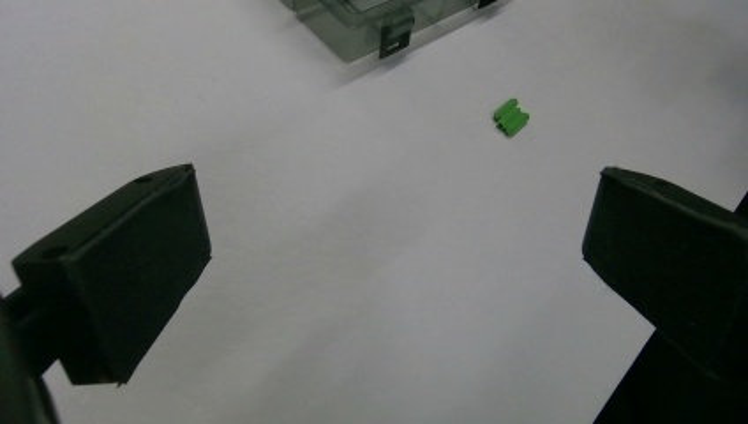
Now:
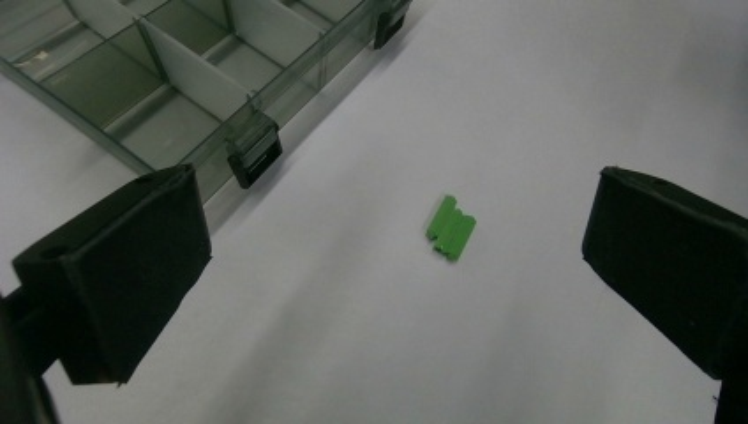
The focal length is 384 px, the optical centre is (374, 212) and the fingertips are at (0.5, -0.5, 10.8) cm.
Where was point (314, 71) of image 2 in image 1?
[436, 12]
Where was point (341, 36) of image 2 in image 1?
out of view
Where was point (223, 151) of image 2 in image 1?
[381, 22]
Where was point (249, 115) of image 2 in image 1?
[402, 5]
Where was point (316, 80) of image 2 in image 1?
[436, 16]
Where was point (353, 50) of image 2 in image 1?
[462, 6]
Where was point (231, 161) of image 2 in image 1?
[384, 30]
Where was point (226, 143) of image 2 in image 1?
[385, 17]
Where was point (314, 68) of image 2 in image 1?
[436, 9]
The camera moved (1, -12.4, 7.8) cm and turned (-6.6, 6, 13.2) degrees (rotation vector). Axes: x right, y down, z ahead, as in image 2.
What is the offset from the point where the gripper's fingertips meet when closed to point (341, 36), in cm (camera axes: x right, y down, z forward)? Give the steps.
Match in image 1: out of view, so can't triangulate
Depth by eye ≈ 18.9 cm
Right of the camera = (x − centre x) × depth / focal length = (341 − 374) × 18.9 / 384 = -1.6 cm
Down from the camera = (y − centre y) × depth / focal length = (36 − 212) × 18.9 / 384 = -8.7 cm
From the fingertips = (right, down, depth) − fingertips = (-1.6, -8.7, 18.9) − (0.5, -0.5, 10.8) = (-2.1, -8.2, 8.1) cm
Between the fingers? no
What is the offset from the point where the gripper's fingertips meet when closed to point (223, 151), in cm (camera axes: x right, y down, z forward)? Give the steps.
Match in image 1: (381, 22)
Lens distortion: small
Corrected for the turn = (381, 22) rotated by (6.6, -6, -13.2) degrees = (288, -30)
Shift in y = -30 − 151 = -181 px
Pixels from centre = -30 − 212 = -242 px
Depth = (focal length × move down − pixels from centre × move ahead) / shift = (384 × (-12.4) − (-242) × 7.8) / (-181) = (-4761.6 − (-1887.6)) / (-181) = -2874 / (-181) = 15.9 cm
Right of the camera = (x − centre x) × depth / focal length = (223 − 374) × 15.9 / 384 = -6.3 cm
Down from the camera = (y − centre y) × depth / focal length = (151 − 212) × 15.9 / 384 = -2.5 cm
From the fingertips = (right, down, depth) − fingertips = (-6.3, -2.5, 15.9) − (0.5, -0.5, 10.8) = (-6.8, -2.0, 5.1) cm
Between the fingers? no
